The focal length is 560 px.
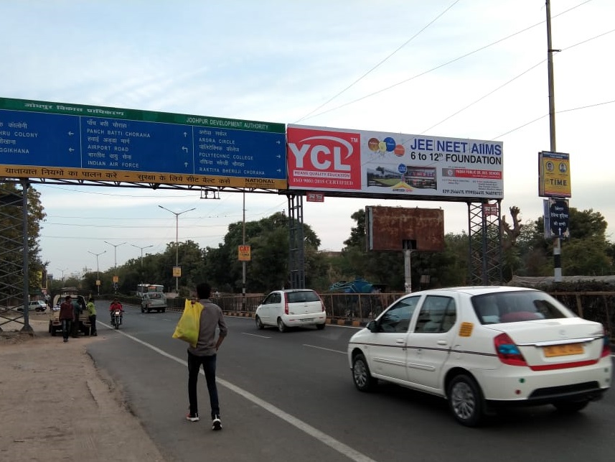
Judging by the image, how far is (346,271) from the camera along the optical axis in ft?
232

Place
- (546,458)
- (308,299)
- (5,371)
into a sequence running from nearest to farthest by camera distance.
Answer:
(546,458), (5,371), (308,299)

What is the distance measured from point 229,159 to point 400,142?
8763mm

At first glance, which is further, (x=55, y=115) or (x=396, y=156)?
(x=396, y=156)

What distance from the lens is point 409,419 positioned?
675cm

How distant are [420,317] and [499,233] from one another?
2426 centimetres

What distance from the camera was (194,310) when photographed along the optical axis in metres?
6.70

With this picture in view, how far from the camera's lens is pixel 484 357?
236 inches

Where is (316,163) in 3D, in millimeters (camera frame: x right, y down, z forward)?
(411, -3212, 26547)

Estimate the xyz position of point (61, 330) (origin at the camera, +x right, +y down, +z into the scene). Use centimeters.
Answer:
(-1075, 432, 2436)

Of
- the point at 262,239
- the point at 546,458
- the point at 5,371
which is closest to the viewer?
the point at 546,458

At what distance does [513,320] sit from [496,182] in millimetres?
24949

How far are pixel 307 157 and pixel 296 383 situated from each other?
17957mm

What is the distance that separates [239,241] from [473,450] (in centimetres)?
7387

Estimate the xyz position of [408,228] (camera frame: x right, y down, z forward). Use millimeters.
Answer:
(5084, -109, 28015)

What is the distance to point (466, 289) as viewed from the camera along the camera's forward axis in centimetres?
687

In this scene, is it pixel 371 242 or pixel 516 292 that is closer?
pixel 516 292

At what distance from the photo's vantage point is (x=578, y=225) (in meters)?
61.2

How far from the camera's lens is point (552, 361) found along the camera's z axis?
5.89m

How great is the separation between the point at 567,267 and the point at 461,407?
4491 centimetres

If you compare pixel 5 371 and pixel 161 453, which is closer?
pixel 161 453

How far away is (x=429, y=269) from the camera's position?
37187mm

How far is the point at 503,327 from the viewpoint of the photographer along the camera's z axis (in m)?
6.06
